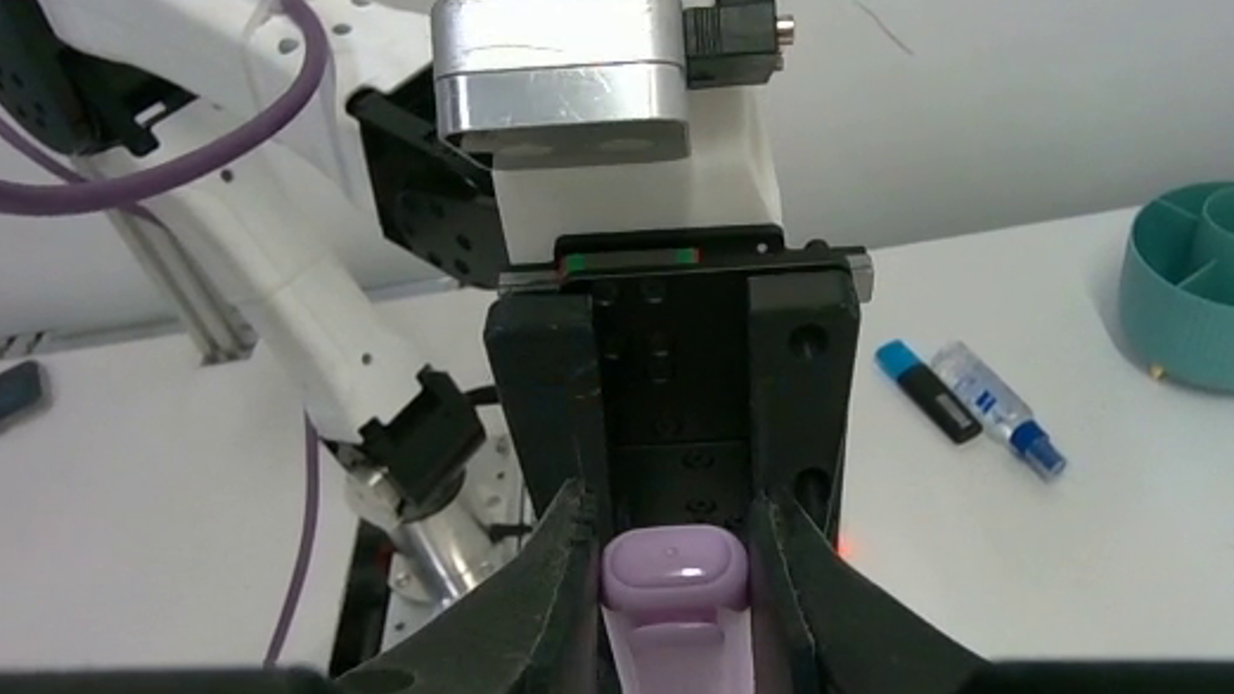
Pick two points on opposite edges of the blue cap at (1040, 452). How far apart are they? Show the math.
Real size ≈ 4.2 cm
Opposite edges: (1016, 428), (1061, 473)
Apparent size = √((1061 − 1016)² + (473 − 428)²) = 64 px
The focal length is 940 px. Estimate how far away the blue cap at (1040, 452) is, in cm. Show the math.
Distance = focal length × real size ÷ apparent size = 940 × 4.2 ÷ 64 = 61.7 cm
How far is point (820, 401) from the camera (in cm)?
19.1
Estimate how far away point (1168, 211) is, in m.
0.670
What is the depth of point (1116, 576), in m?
0.580
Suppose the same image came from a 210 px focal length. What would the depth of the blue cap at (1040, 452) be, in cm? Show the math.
Distance = focal length × real size ÷ apparent size = 210 × 4.2 ÷ 64 = 13.8 cm
